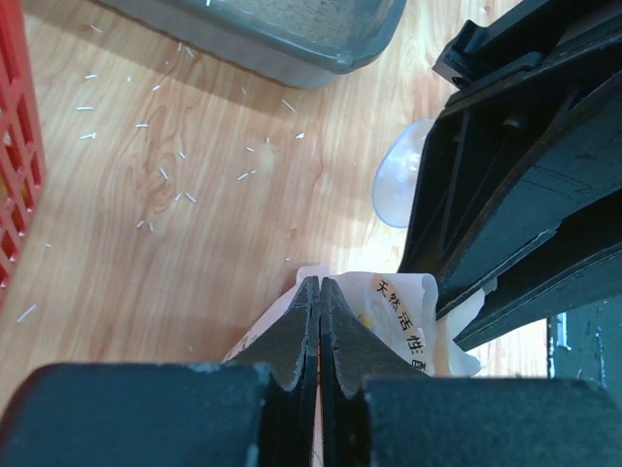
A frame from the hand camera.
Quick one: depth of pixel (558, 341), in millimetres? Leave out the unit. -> 386
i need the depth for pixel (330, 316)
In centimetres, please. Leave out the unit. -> 10.9
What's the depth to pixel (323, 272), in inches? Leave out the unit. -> 12.6
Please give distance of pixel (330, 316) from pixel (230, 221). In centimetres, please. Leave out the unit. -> 21.1
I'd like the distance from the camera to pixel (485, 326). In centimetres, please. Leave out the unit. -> 12.6
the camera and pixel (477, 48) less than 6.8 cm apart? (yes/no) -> No
